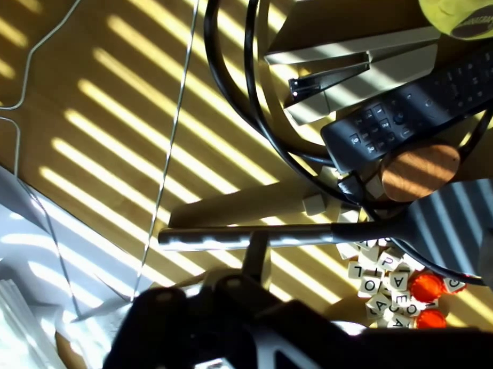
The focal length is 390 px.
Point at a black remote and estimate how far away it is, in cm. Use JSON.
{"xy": [404, 115], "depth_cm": 33.2}
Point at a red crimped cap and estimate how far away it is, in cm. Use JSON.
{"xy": [430, 320], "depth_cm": 40.6}
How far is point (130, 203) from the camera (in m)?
0.362
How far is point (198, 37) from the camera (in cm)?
32.7
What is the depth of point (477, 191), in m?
0.342
